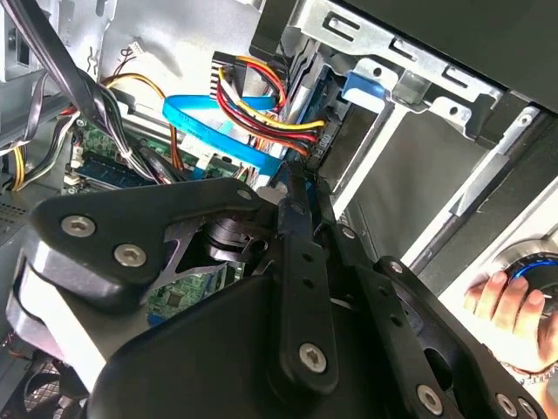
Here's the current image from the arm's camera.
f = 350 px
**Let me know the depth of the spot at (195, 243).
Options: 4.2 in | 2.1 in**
4.2 in

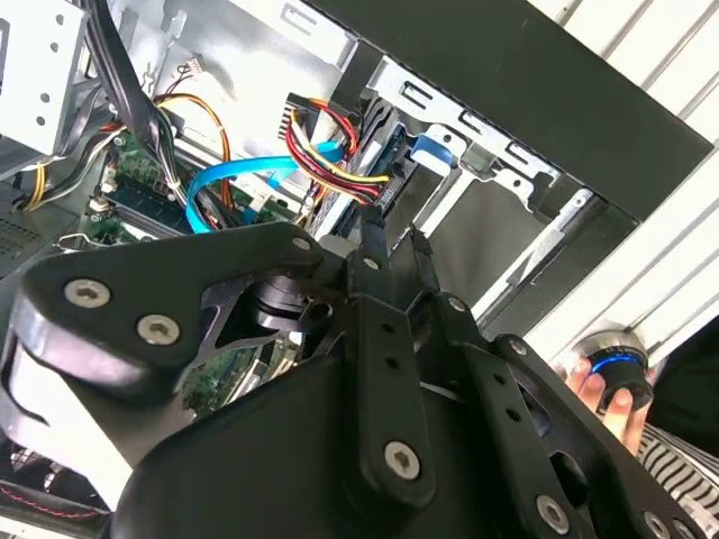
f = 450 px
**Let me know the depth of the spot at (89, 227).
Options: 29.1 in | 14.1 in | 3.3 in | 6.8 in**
14.1 in

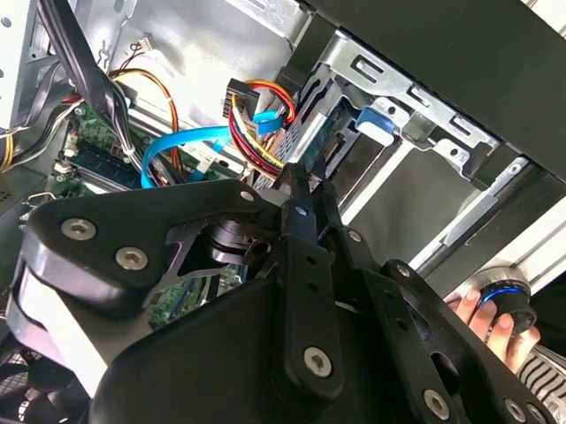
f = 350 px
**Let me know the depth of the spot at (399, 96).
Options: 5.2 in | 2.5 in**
5.2 in

